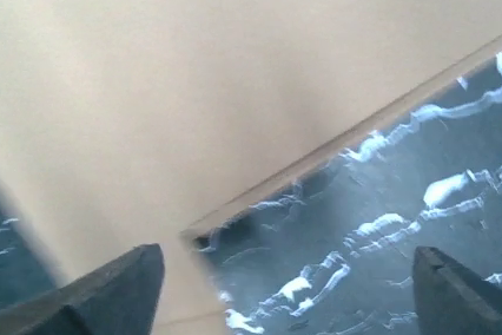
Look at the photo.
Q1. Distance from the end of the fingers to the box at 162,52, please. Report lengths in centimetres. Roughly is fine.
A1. around 13 centimeters

